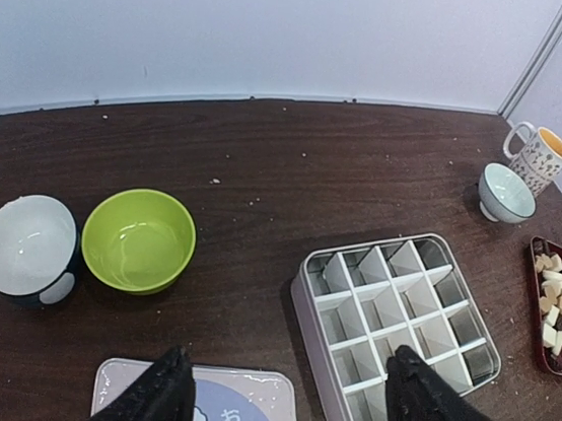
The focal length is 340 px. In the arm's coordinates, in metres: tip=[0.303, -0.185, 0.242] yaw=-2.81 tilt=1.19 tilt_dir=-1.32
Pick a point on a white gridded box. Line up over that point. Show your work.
White gridded box: pixel (371, 298)
Spot straight below the gripper: (237, 418)
Gap right in the picture ≈ 0.132 m
Gap up in the picture ≈ 0.126 m
Picture right, in the arm's axes = (cos(yaw), sin(yaw)) = (cos(-2.81), sin(-2.81)) = (-0.946, -0.326)
Picture up, in the arm's axes = (-sin(yaw), cos(yaw)) = (0.326, -0.946)
Move = gap right × picture right + gap up × picture up = 0.132 × (-0.946, -0.326) + 0.126 × (0.326, -0.946) = (-0.084, -0.162) m
Goal = tip + move = (0.303, -0.185) + (-0.084, -0.162) = (0.219, -0.347) m
Length of the move = √((-0.084)² + (-0.162)²) = 0.182 m
Lined up already (within 0.02 m)? 0.182 ≥ 0.02, so no
